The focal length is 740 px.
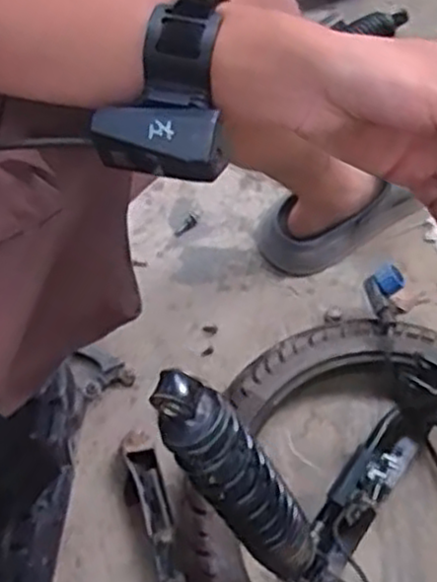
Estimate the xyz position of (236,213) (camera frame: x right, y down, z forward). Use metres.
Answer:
(0.021, -0.092, 0.868)

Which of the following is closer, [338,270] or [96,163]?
[96,163]

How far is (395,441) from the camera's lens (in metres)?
0.770

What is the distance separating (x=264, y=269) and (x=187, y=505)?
276 mm

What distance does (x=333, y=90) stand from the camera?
1.165ft

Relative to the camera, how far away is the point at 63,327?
0.490 metres

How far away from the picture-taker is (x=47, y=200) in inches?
17.23

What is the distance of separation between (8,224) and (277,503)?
0.260m

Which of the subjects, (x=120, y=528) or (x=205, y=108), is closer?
(x=205, y=108)

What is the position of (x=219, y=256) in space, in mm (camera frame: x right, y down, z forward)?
(2, -41, 851)

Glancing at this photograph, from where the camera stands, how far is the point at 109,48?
0.384 meters

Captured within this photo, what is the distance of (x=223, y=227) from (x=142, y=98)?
48.2 centimetres

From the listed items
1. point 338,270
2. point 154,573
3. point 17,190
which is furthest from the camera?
point 338,270

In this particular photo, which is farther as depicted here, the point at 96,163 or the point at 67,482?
the point at 67,482

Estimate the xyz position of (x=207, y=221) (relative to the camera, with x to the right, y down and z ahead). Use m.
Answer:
(-0.012, -0.083, 0.865)

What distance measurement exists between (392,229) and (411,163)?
471 mm

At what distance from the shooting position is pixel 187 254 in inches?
33.48

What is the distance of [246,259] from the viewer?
85.3 cm

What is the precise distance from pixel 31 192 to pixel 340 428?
45.6cm

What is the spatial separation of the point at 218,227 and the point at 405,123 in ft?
1.720

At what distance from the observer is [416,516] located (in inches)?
29.60

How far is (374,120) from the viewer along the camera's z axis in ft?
1.164

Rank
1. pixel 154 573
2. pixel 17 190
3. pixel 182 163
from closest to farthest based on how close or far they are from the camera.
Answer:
pixel 182 163 → pixel 17 190 → pixel 154 573
